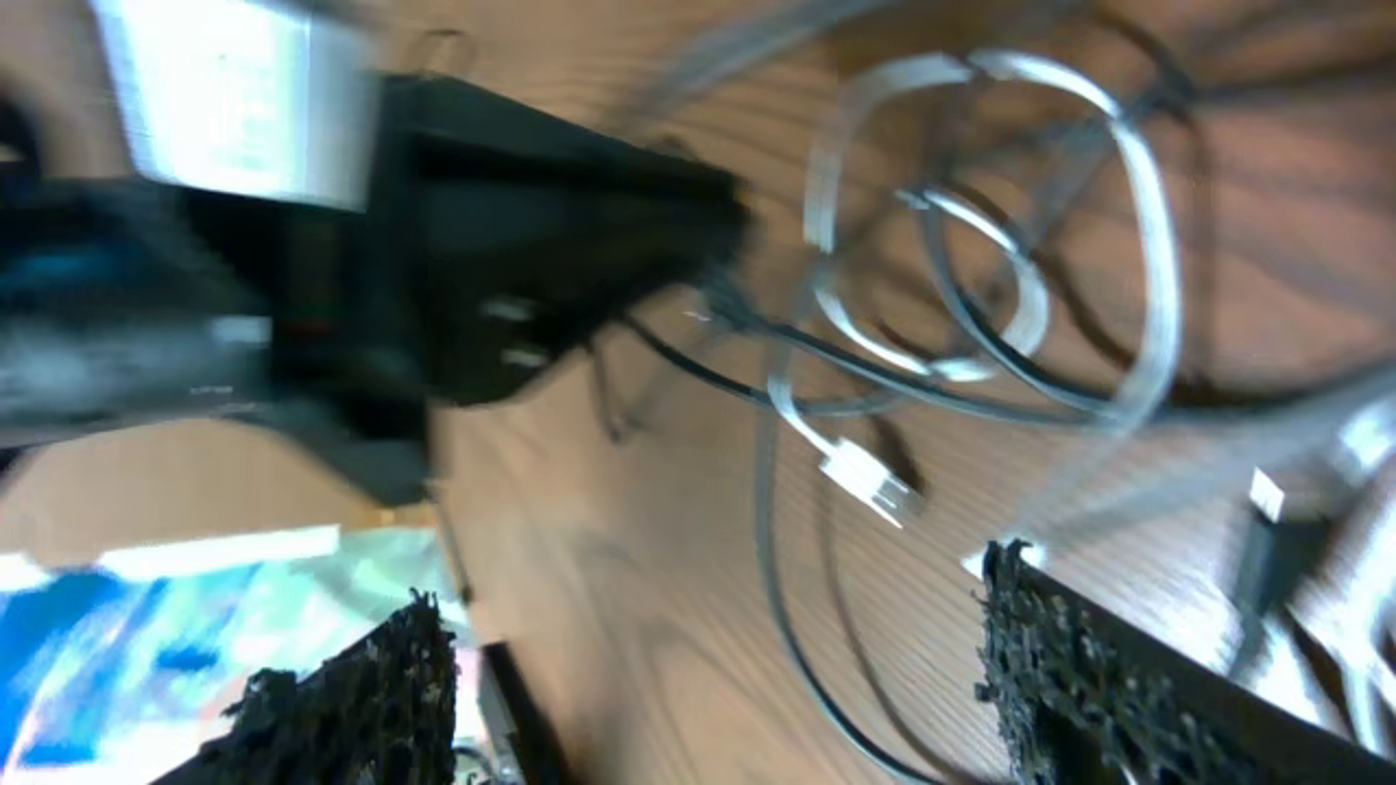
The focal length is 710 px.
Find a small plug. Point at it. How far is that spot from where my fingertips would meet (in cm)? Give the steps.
Where the fingertips would meet: at (689, 648), depth ≈ 9.5 cm
Small plug: at (856, 469), depth ≈ 22.6 cm
Ahead = object depth - fingertip depth = 22.6 - 9.5 = 13.1 cm
Right of the fingertips ≈ 5.3 cm
Down from the fingertips ≈ -0.9 cm
Total distance = sqrt(ahead^2 + right^2 + down^2) = sqrt(13.1^2 + 5.3^2 + (-0.9)^2) = 14.2 cm
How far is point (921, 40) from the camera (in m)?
0.208
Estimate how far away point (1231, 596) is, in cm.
14.4
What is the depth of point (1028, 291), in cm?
18.1
